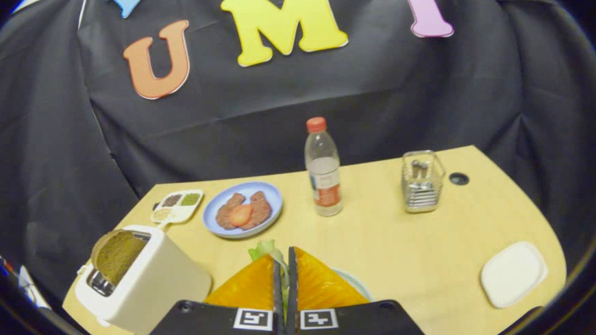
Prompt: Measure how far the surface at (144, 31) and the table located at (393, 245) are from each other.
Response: 113.5 cm

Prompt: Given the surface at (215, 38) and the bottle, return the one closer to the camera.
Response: the bottle

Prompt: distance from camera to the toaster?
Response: 18.1 cm

